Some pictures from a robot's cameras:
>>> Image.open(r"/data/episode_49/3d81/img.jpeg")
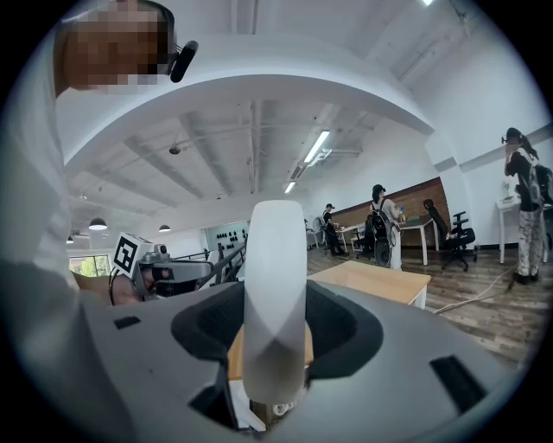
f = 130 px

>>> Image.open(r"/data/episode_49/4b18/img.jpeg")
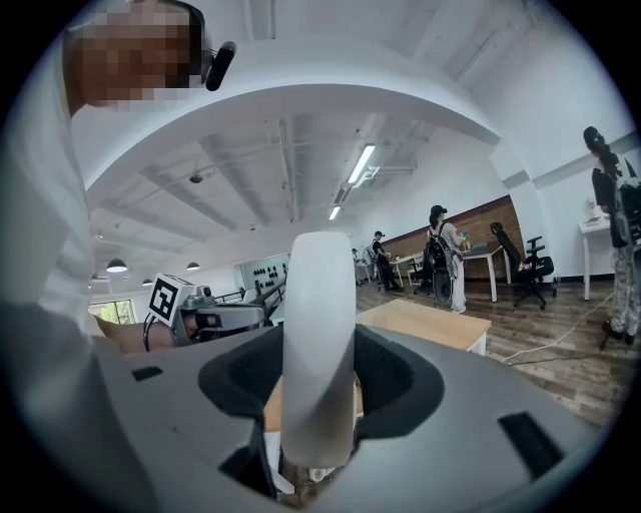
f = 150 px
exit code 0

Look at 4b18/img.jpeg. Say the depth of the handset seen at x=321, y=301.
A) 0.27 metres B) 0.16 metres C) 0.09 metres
C)
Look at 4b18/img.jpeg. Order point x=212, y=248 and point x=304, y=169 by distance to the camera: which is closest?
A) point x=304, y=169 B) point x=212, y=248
A)
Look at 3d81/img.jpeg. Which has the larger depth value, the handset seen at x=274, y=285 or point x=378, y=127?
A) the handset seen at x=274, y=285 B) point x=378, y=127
B)
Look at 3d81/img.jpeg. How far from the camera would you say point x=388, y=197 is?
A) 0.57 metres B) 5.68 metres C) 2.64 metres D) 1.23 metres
C)
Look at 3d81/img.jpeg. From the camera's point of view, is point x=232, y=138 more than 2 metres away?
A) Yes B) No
A)
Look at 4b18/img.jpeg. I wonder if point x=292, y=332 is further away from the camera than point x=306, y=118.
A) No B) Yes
A)
